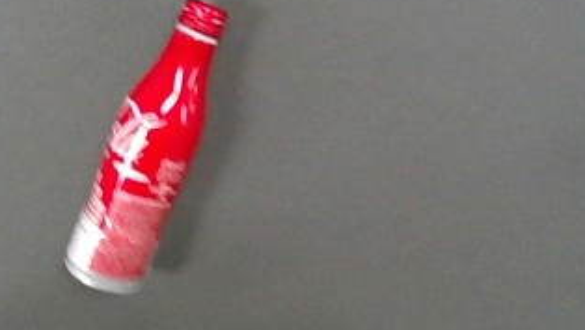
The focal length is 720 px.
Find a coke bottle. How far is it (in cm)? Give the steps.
Pixel: (151, 146)
Edge pixels: (95, 288), (207, 4)
Apparent size = √((207 - 95)² + (288 - 4)²) = 305 px
True size ≈ 19.0 cm
Depth = focal length × true size / apparent size = 720 × 19.0 / 305 = 44.9 cm
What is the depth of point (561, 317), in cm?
50.3
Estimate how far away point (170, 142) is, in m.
0.425
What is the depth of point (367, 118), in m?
0.474
